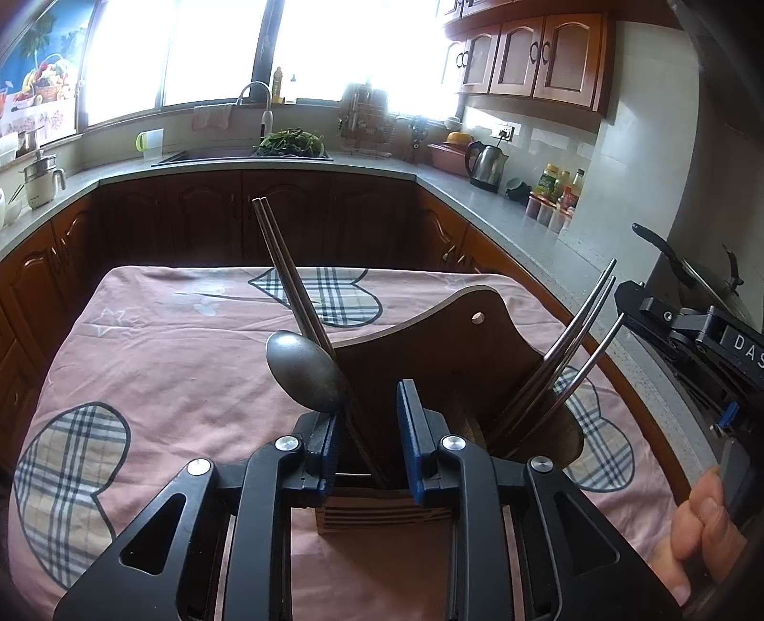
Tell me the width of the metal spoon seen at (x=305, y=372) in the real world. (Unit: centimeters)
2 centimeters
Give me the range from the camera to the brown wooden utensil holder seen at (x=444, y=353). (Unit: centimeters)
15 centimeters
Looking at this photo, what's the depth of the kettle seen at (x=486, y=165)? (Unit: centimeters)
117 centimeters
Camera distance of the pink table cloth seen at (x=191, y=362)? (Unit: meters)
0.28 meters
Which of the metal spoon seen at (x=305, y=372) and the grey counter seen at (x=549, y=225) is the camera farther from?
The grey counter
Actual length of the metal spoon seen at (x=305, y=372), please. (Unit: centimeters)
4 centimeters
